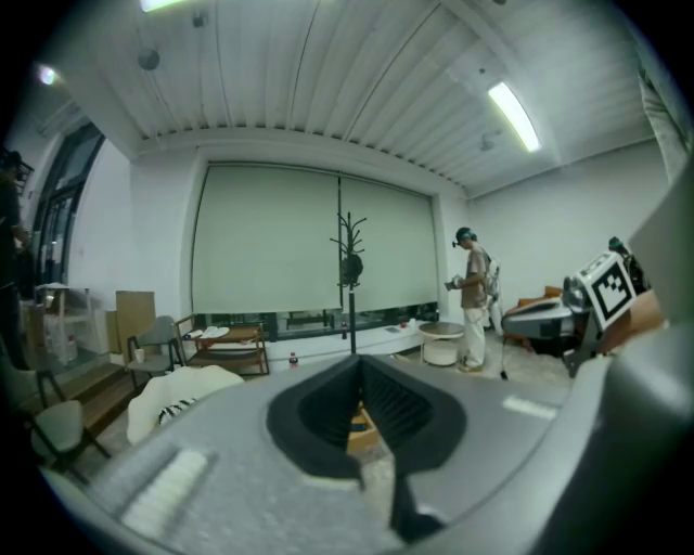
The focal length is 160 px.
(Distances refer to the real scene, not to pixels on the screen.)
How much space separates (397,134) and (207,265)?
2.65 metres

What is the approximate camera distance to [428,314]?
7.568ft

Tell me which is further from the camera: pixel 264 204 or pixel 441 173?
pixel 441 173

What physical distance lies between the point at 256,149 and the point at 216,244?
3.797 feet

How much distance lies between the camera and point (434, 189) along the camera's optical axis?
236.1 cm

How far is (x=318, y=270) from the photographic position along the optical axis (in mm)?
1855

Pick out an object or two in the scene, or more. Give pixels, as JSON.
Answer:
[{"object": "wooden table", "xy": [363, 429]}]

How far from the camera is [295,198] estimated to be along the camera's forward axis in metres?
1.78

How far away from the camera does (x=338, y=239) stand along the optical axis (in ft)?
6.45

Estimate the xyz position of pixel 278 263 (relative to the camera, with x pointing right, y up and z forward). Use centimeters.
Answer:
(-82.5, 8.5, 168.6)

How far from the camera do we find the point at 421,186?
2.35 metres

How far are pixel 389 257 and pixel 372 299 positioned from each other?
633 millimetres

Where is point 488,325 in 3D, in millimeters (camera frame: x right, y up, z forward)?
(2526, -1017, 2465)

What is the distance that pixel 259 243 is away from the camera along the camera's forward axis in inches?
63.56

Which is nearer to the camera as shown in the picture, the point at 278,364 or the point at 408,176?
the point at 278,364

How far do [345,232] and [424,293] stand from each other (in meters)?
1.54

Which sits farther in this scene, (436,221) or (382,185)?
(436,221)

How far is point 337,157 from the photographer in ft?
5.75
